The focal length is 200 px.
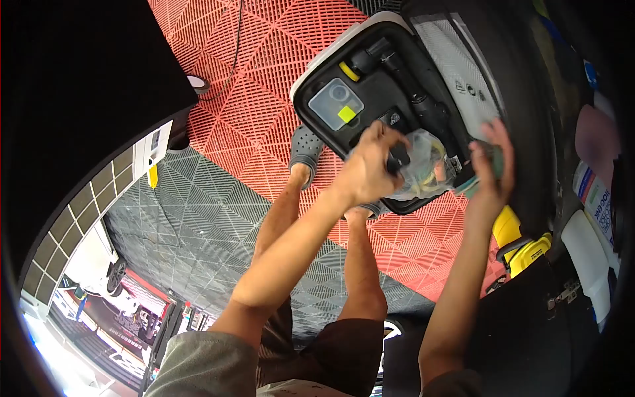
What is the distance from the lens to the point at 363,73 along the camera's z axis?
28.2cm

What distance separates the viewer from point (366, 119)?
0.347 m

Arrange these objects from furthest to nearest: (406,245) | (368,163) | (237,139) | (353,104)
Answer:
1. (406,245)
2. (237,139)
3. (353,104)
4. (368,163)

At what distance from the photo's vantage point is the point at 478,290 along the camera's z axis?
7.92 inches

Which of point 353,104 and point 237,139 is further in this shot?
point 237,139

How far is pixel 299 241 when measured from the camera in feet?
0.840

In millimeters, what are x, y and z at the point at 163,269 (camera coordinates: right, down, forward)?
(-2032, 837, 2042)

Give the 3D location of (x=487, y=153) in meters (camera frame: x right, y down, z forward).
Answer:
(0.208, -0.064, 0.176)

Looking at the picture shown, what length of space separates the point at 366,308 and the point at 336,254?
641 mm

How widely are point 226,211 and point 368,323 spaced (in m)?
0.857

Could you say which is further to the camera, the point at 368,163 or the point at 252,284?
the point at 368,163

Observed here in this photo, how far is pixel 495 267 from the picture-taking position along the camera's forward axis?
104.2 centimetres

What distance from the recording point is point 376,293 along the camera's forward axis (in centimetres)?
48.4

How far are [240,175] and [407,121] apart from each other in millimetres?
702

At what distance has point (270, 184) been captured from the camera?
834 millimetres

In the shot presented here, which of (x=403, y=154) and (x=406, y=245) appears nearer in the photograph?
(x=403, y=154)

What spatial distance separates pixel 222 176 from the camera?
0.840 meters

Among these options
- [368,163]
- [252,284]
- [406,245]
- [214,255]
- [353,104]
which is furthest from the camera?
[214,255]

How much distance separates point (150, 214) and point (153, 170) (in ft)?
1.940

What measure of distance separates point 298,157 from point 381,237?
1.900ft

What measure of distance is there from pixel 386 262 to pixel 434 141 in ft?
3.011

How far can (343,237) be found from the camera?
3.261 feet

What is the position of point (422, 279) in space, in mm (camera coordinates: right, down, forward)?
(728, 503, 1197)
